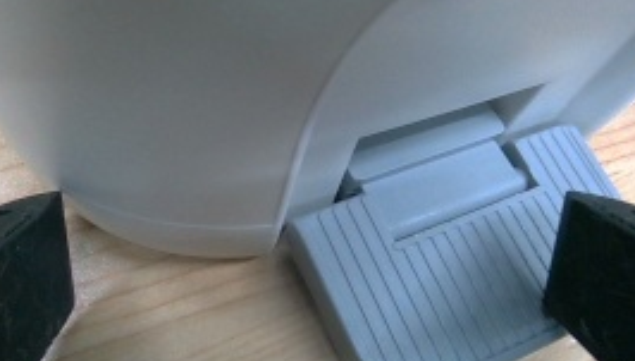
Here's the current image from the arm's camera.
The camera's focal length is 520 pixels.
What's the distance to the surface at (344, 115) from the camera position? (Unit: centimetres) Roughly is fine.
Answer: The surface at (344, 115) sits about 8 centimetres away.
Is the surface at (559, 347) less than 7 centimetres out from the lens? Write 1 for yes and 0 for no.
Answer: 0
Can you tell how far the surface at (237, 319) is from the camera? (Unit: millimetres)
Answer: The camera is 103 millimetres from the surface at (237, 319).
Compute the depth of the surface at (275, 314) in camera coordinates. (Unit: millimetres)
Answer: About 105 millimetres from the camera.
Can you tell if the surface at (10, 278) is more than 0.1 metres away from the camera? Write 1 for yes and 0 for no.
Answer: 0
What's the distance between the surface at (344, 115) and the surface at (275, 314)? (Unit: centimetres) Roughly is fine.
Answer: 5 centimetres or so.
